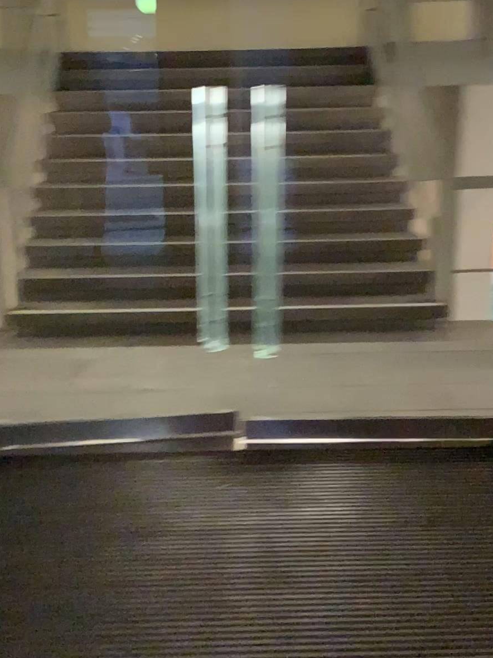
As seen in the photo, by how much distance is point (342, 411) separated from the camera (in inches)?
168

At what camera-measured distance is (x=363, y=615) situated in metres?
2.71

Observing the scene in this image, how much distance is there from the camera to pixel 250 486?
3606mm

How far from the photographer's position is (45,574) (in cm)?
292

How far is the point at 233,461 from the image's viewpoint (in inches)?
151

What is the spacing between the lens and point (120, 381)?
15.4 feet

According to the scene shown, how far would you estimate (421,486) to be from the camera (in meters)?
3.59

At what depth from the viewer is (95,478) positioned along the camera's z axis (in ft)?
12.1
